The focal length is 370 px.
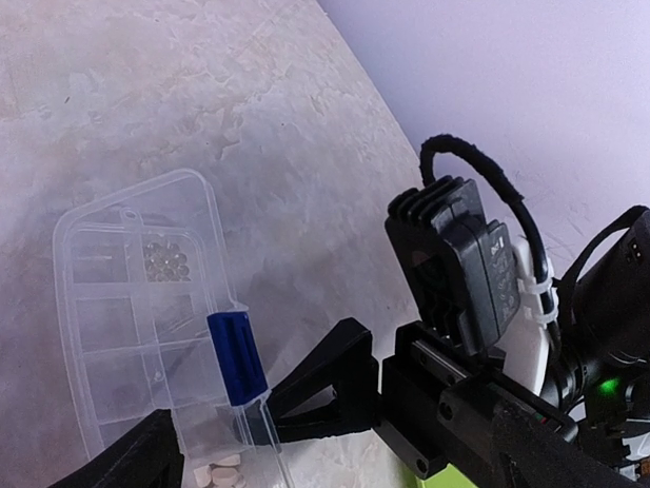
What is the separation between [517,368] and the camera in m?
0.129

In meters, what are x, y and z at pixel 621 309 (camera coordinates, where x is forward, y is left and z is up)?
(0.133, -0.138, -0.030)

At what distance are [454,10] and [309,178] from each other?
0.394 metres

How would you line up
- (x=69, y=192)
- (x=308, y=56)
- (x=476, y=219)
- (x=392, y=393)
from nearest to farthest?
(x=476, y=219)
(x=69, y=192)
(x=392, y=393)
(x=308, y=56)

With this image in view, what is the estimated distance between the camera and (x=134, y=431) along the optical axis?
0.078m

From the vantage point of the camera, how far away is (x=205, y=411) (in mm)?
152

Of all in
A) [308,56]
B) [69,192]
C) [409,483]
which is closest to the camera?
[69,192]

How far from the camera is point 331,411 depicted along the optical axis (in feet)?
0.610

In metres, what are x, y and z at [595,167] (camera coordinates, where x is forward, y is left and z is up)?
(0.420, -0.380, 0.109)

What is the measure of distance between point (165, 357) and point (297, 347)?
80mm

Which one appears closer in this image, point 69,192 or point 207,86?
point 69,192

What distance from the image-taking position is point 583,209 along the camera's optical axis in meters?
0.449

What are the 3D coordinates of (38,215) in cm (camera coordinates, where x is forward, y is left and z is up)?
(12.7, 12.3, 1.2)

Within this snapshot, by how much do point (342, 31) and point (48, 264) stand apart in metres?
0.569

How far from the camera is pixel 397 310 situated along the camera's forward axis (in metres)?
0.298

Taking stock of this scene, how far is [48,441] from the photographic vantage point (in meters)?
0.097

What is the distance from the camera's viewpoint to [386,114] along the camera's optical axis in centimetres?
46.1

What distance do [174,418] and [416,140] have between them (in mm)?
511

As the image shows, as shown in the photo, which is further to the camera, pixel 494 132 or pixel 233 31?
pixel 494 132

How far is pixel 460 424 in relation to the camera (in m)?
0.126

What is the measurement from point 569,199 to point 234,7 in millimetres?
494

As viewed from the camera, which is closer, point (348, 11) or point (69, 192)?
point (69, 192)

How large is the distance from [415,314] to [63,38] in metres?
0.337
